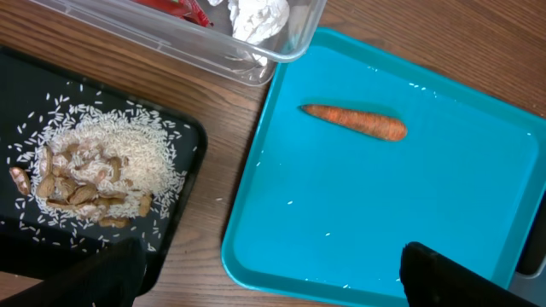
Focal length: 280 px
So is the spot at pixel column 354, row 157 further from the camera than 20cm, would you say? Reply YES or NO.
YES
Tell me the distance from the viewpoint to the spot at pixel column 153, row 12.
Close to 18.1cm.
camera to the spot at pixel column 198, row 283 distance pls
Depth: 31.9cm.
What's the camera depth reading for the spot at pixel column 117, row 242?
Depth: 29.1cm.
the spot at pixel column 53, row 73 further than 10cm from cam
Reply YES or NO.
YES
